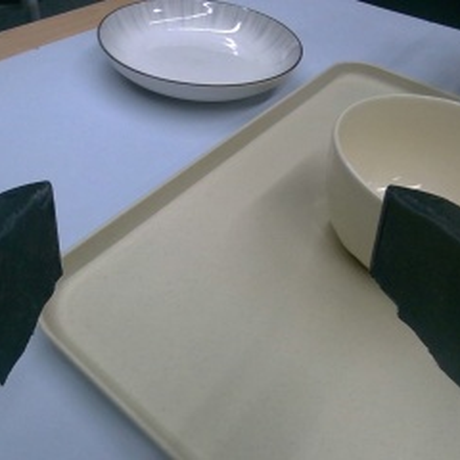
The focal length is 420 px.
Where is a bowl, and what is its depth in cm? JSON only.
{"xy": [200, 50], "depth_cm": 41.2}
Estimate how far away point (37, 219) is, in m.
0.088
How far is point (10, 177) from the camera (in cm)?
27.4
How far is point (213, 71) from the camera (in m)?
0.385
